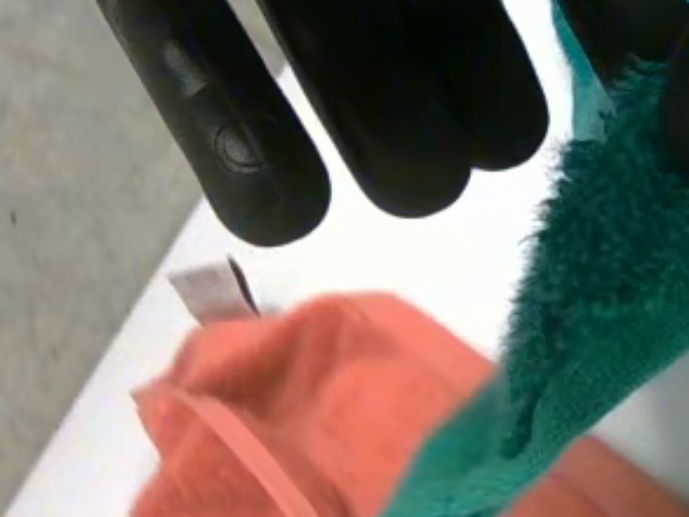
Tell me the distance between the camera and the surface at (x=523, y=198).
14.1 inches.
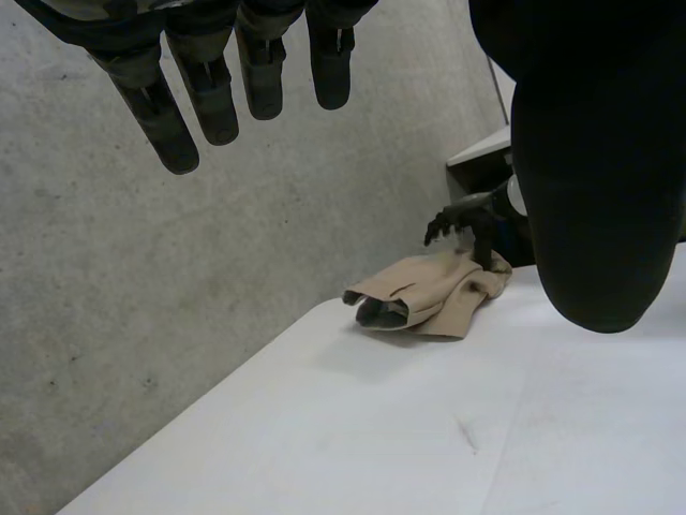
Tell me the distance between the camera and the surface at (x=478, y=371).
18.9 inches.
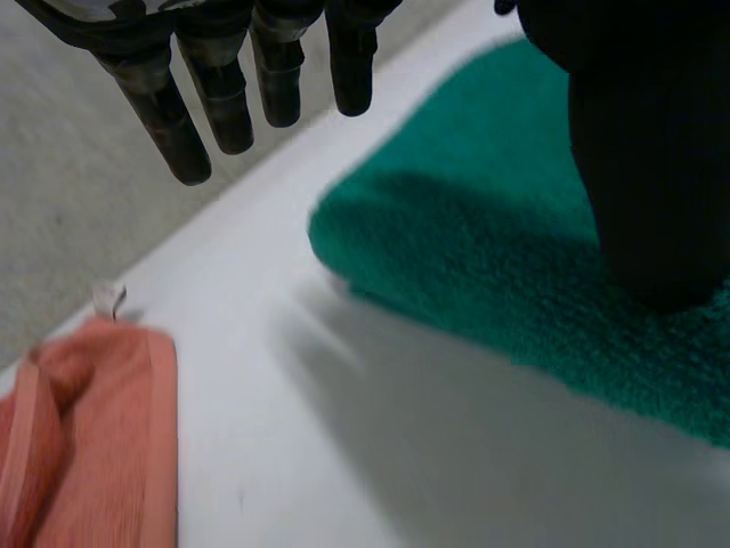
Tell me the distance between the camera and the surface at (x=69, y=115).
21.2 inches.
